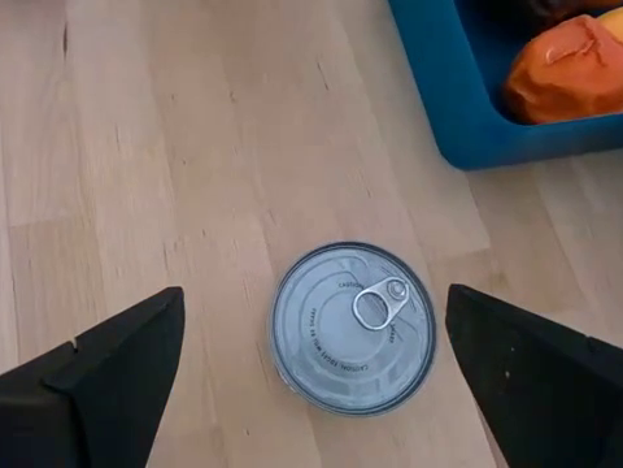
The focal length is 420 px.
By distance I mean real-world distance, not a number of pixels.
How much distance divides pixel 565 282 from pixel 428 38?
0.583 ft

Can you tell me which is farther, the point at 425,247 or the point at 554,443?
the point at 425,247

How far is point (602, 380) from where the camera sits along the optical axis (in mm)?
65

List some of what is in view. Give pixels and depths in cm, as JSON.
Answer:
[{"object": "silver pull-tab can", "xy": [354, 324], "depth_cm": 21.5}]

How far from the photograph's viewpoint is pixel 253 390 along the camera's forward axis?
224 mm

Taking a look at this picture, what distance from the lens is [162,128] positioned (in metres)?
0.261

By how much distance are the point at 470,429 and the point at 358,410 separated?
0.079 m

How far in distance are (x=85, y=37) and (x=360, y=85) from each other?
19.0 cm

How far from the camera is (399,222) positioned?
271 millimetres

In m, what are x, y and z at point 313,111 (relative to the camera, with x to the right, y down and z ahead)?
(0.001, -0.083, 0.285)

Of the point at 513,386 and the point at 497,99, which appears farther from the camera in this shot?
the point at 497,99

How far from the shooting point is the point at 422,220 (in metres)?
0.274

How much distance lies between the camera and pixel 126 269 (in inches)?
9.09

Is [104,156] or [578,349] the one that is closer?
[578,349]

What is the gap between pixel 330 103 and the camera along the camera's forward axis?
289 mm

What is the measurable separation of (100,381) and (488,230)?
0.862 ft

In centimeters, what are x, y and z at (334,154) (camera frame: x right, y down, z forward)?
(1.4, -5.2, 27.8)

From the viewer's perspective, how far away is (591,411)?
67mm
